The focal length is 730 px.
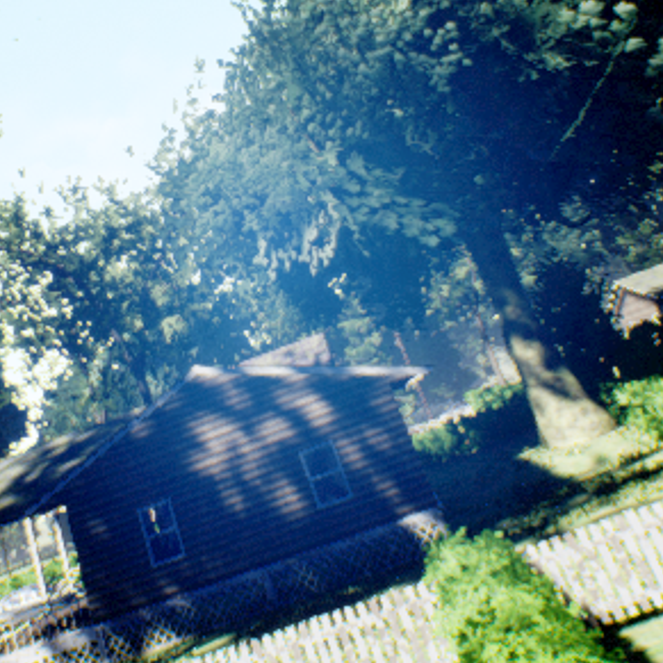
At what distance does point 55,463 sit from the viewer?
24915 millimetres

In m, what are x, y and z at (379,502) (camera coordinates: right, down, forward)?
(1.13, 4.41, 21.81)

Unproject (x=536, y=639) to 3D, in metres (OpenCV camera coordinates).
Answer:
(1.81, 2.73, 7.91)

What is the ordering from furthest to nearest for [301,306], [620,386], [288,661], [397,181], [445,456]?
[445,456] → [301,306] → [620,386] → [397,181] → [288,661]

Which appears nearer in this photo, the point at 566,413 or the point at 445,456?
the point at 566,413

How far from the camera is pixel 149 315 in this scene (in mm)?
41906

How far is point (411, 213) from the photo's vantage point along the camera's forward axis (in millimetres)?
25424

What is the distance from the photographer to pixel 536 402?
1209 inches

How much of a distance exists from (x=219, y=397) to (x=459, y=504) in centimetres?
1057

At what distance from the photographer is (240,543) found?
21.9m

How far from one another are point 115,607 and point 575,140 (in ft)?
65.4

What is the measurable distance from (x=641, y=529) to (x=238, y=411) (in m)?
12.3

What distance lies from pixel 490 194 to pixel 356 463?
32.1ft

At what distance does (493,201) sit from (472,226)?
108 centimetres

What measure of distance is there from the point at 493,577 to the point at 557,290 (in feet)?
124

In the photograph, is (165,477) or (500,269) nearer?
(165,477)

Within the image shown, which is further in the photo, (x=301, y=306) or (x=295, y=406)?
(x=301, y=306)

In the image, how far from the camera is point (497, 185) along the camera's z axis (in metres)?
24.6

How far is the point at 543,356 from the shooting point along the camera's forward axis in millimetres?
30543

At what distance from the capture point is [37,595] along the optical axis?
122ft

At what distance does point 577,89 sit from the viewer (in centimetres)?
2207

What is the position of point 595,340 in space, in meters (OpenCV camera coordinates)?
(14.45, -0.04, 44.52)

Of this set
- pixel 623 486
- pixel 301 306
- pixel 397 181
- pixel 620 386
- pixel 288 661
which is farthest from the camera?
pixel 301 306
